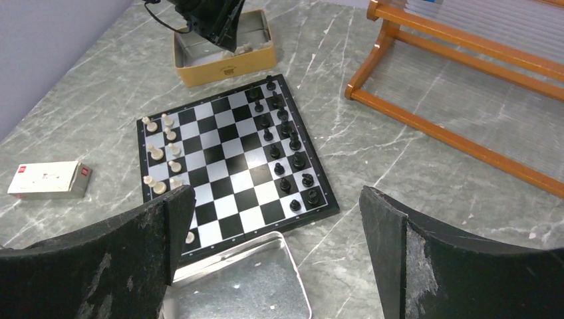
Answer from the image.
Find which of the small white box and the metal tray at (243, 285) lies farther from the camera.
small white box

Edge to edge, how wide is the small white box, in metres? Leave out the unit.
0.060

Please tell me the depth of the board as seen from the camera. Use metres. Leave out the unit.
0.472

